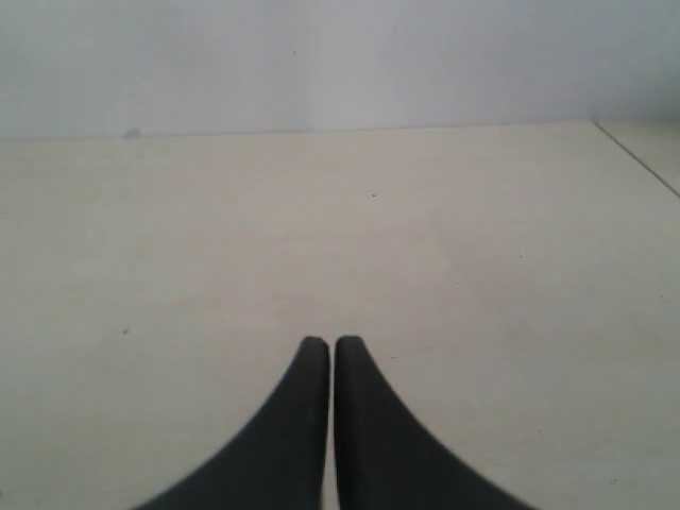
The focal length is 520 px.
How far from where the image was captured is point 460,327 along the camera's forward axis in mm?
357

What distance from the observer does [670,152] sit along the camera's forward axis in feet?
1.877

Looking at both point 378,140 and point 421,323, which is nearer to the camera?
point 421,323

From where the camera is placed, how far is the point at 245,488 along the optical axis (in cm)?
6.2

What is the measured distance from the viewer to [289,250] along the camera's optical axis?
1.429 feet

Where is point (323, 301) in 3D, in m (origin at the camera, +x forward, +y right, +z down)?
(0.382, -0.011, 0.049)

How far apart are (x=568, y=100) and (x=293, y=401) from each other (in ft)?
2.101

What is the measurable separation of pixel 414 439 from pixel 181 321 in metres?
0.317

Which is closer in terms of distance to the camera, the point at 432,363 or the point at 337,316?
the point at 432,363

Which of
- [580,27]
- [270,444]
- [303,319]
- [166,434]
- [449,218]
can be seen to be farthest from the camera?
[580,27]

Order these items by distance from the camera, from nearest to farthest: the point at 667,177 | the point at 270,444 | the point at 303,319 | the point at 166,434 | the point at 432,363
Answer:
1. the point at 270,444
2. the point at 166,434
3. the point at 432,363
4. the point at 303,319
5. the point at 667,177

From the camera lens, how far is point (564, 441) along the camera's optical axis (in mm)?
284

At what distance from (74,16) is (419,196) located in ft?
1.344

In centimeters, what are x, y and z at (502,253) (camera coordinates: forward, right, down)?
(42.7, 13.3, 1.6)

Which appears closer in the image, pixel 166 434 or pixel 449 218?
pixel 166 434

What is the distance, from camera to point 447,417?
29.8 centimetres

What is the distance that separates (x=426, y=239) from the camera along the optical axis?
44.5 cm

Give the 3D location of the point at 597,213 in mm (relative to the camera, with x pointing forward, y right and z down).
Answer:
(474, 233, -19)

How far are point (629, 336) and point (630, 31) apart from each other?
1.308ft

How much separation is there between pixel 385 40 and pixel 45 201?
1.275ft

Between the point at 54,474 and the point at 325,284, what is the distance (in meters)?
0.204

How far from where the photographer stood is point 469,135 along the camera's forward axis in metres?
0.623

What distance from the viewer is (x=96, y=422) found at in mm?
300
